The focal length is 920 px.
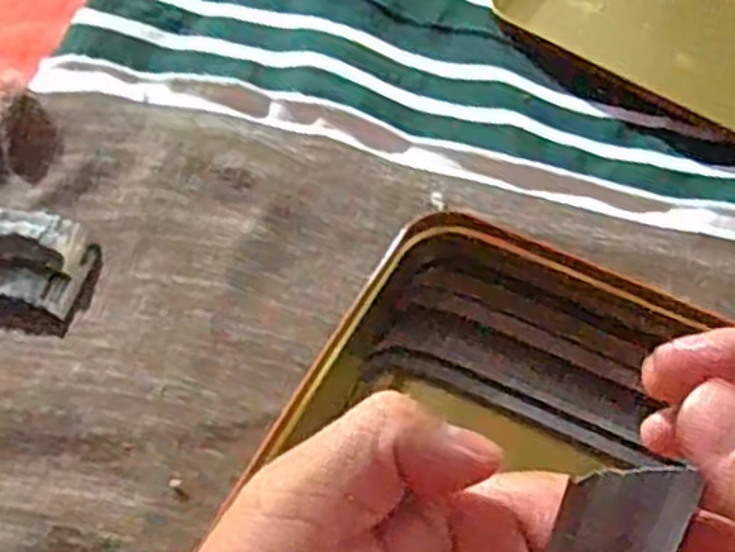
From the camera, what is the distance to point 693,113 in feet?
1.43

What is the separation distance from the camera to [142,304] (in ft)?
1.28

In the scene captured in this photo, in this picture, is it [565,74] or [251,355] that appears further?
[565,74]

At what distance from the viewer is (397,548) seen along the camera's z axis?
0.709ft

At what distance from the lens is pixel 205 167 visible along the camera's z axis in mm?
422

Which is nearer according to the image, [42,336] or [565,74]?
[42,336]

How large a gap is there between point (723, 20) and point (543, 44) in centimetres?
9.4

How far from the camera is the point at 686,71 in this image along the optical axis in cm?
44.7

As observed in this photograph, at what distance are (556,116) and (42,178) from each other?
22.9 centimetres

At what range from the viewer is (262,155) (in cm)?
42.5

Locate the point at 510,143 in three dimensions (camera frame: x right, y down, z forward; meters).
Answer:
(0.068, -0.062, 0.431)

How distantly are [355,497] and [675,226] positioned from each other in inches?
9.76

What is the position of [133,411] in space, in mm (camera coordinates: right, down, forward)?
(-85, 52, 366)

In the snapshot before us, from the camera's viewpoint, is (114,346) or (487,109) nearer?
(114,346)

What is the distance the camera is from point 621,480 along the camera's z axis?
0.22 m

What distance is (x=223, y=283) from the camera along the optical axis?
1.287 ft

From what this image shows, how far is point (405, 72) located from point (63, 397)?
21.1 cm

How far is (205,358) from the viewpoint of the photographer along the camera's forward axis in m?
0.38

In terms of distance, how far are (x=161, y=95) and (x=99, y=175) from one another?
0.157ft

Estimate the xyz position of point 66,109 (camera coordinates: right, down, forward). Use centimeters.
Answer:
(-12.7, -7.1, 44.2)

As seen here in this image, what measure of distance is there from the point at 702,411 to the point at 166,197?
0.27 metres
